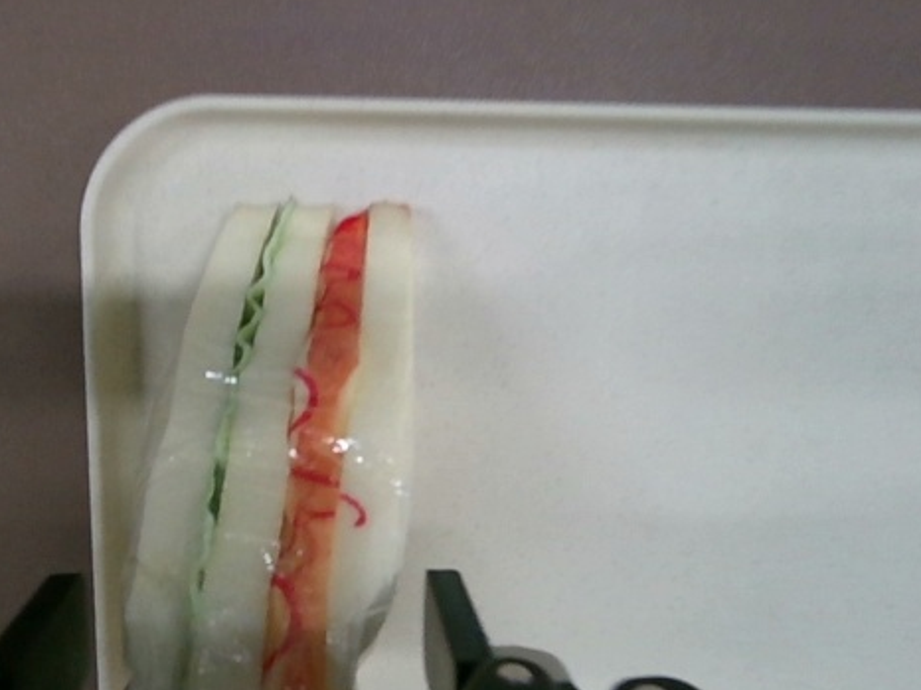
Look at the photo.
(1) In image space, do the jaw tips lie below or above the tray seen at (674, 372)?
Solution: Below.
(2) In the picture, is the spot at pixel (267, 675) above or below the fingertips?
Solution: Below.
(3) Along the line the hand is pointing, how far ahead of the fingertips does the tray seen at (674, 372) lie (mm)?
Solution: 56 millimetres.
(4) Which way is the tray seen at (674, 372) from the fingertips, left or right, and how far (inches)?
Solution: 4 inches right.
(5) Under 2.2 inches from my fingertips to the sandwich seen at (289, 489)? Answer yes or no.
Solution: Yes.
